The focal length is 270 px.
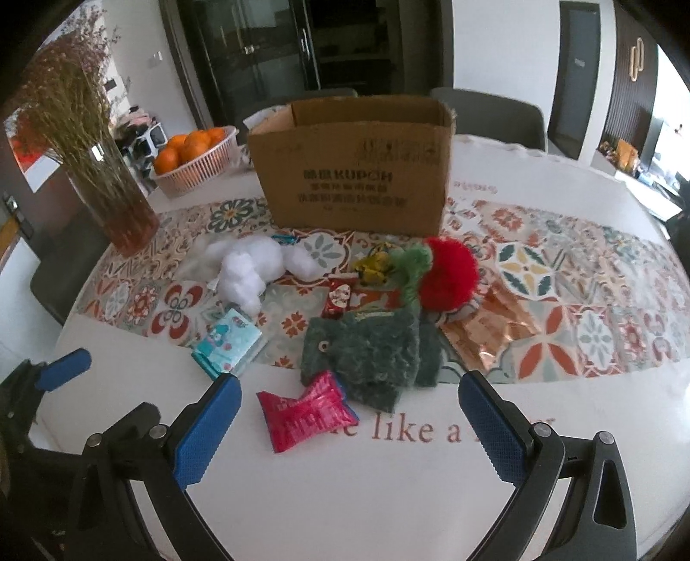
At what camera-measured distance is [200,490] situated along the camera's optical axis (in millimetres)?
182

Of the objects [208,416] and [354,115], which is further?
[354,115]

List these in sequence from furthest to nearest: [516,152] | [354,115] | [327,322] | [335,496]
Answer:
[516,152] > [354,115] > [327,322] > [335,496]

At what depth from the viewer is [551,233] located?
319 mm

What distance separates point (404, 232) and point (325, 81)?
63.01 inches

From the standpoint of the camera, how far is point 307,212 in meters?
0.336

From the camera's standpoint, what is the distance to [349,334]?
9.29 inches

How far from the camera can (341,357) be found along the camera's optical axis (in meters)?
0.226

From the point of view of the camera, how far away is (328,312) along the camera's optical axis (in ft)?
0.872

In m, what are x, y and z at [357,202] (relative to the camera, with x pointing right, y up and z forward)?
(0.010, 0.113, 0.305)

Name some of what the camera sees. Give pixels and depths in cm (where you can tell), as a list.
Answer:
- crumpled pink packet (304, 410): 19.9 cm
- red pompom (448, 276): 22.6 cm
- patterned runner (604, 302)

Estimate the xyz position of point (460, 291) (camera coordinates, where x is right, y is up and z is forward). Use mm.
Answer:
(102, 5, 228)

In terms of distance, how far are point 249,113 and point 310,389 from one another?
0.746 meters

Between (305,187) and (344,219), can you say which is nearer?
(305,187)

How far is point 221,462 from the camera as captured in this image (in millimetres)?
200

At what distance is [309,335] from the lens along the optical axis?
0.246m

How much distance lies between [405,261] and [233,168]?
0.517 meters

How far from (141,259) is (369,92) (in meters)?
1.619
